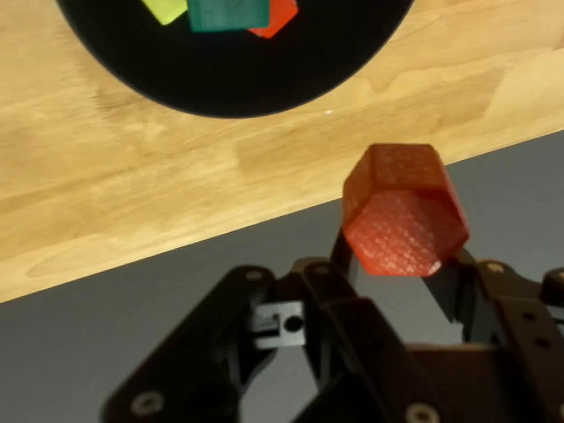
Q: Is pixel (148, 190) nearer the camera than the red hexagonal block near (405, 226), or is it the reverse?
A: red hexagonal block near (405, 226)
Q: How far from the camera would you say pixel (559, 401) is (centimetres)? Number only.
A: 6.7
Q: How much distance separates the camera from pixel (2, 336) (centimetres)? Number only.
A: 71.5
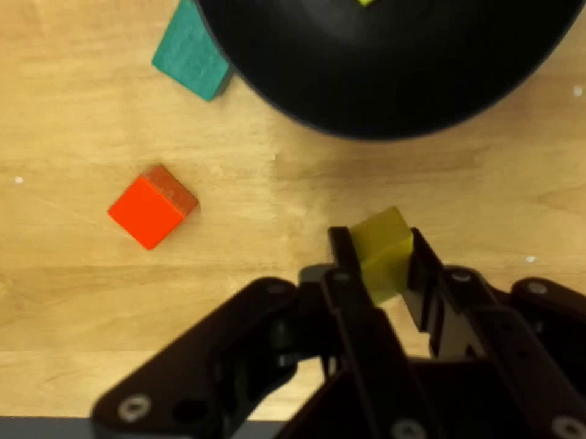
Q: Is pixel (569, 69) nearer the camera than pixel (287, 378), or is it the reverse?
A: pixel (287, 378)
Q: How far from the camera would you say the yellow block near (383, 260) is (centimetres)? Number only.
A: 14.9
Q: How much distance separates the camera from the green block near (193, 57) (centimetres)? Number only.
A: 24.0
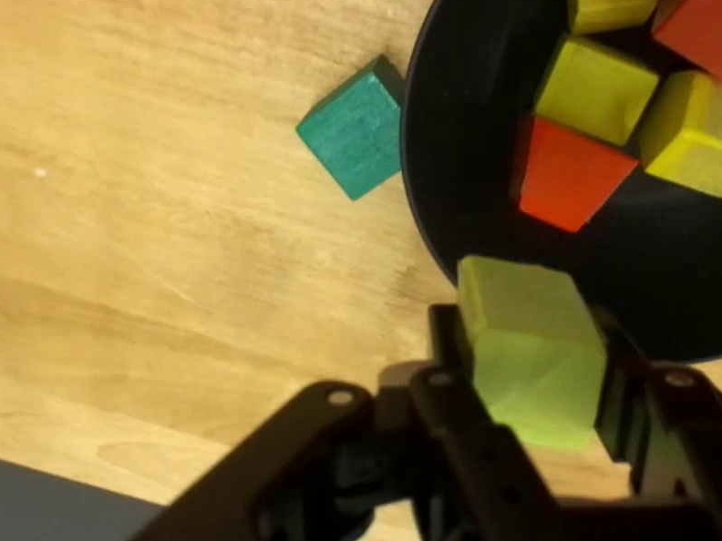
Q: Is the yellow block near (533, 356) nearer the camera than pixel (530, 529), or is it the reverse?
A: pixel (530, 529)
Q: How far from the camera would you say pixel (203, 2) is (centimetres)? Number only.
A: 27.4
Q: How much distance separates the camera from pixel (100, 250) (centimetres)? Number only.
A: 34.4
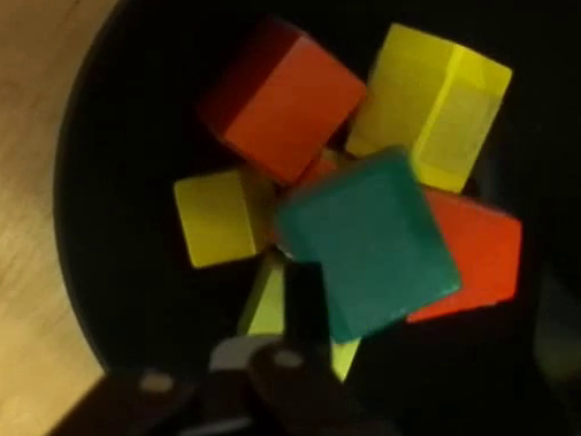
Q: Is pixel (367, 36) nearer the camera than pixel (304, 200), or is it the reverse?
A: pixel (304, 200)
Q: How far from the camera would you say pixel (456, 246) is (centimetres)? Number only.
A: 24.4
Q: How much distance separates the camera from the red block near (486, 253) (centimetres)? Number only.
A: 24.5
